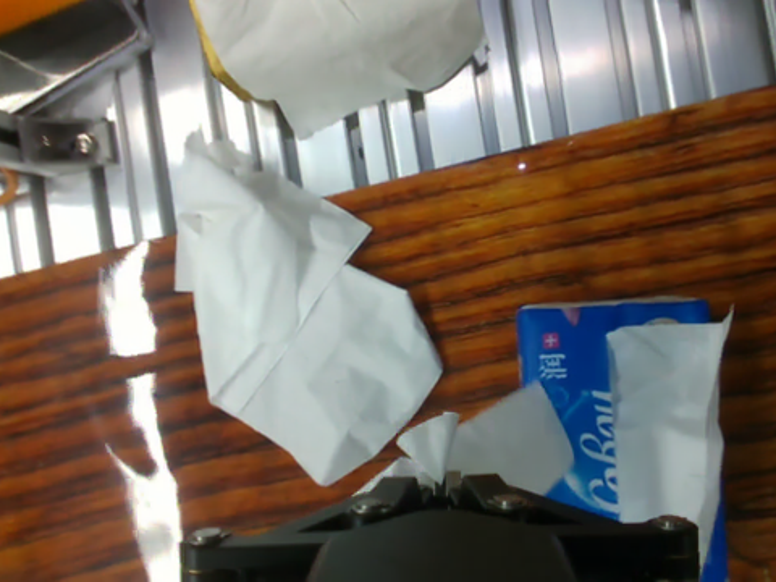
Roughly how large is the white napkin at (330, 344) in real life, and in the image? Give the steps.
Actual size ≈ 17.2 cm
Opposite edges: (178, 230), (415, 409)
Size in pixels = √((415 - 178)² + (409 - 230)²) = 297 px
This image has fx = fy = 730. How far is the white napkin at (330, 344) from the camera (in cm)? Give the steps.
Depth = focal length · actual size / size in pixels = 730 · 17.2 / 297 = 42.3 cm
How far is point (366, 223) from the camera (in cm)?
42.3
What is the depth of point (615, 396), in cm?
35.6
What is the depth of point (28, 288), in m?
0.445
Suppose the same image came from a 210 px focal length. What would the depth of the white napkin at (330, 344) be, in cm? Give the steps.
Depth = focal length · actual size / size in pixels = 210 · 17.2 / 297 = 12.2 cm
